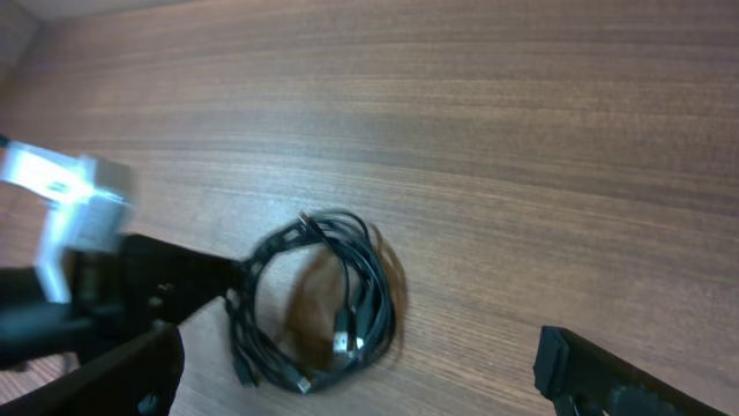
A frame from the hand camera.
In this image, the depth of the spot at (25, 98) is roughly sixty-five centimetres.
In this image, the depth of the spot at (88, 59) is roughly sixty-two centimetres.
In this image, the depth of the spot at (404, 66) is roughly thirty-six centimetres.
